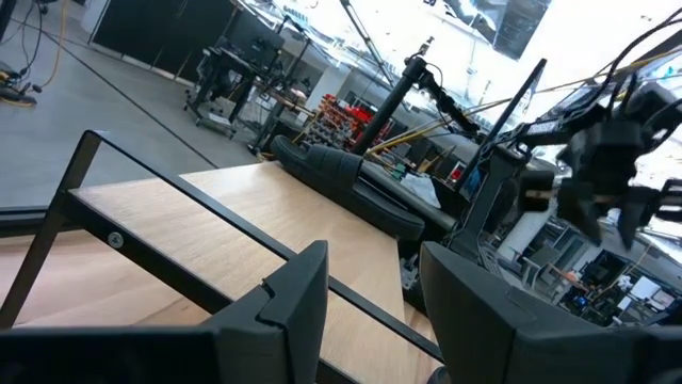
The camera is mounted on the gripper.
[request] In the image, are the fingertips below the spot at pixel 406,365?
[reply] No.
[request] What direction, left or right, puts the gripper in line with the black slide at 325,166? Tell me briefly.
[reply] My answer: left.
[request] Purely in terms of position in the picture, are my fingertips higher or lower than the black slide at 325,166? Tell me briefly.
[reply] In the picture, the fingertips appear lower than the black slide at 325,166.
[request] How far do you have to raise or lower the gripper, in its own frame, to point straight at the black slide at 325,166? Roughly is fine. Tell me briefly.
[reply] The gripper should go 0.06 metres down.
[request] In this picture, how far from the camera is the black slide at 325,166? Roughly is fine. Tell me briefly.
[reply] Depth: 0.44 metres.
